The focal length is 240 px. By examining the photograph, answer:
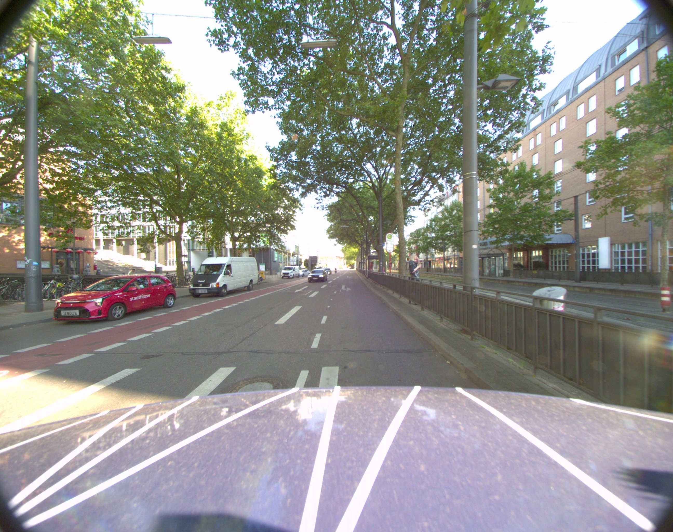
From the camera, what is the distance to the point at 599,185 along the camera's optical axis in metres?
14.4

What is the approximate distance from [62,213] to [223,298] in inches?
335

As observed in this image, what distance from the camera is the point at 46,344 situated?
587cm

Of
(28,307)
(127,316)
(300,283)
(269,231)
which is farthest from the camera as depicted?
(269,231)

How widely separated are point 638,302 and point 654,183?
7633mm

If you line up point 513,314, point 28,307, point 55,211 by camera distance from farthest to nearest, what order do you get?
point 55,211 → point 28,307 → point 513,314

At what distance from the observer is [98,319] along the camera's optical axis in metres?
7.17

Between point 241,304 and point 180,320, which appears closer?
point 180,320

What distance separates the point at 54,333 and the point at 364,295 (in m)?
11.9

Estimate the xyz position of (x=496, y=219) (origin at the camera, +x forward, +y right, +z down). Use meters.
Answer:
(25.78, 17.35, -5.37)

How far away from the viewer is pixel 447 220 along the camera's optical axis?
121 feet

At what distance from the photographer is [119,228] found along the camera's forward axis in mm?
18974

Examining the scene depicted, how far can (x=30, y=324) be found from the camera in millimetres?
7571

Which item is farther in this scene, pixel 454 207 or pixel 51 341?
pixel 454 207

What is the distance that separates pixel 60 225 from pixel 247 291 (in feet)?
34.1

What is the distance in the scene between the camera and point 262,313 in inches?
352

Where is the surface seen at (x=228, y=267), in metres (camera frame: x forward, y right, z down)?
(15.34, -7.09, -0.04)

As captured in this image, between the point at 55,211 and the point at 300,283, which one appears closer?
the point at 55,211

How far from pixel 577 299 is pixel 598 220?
7.53m

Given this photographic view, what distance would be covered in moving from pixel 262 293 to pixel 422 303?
12230mm

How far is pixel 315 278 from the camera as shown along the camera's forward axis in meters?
25.4

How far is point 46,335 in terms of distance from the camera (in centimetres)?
663

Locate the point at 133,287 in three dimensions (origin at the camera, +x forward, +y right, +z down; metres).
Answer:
(8.89, -7.68, 0.73)
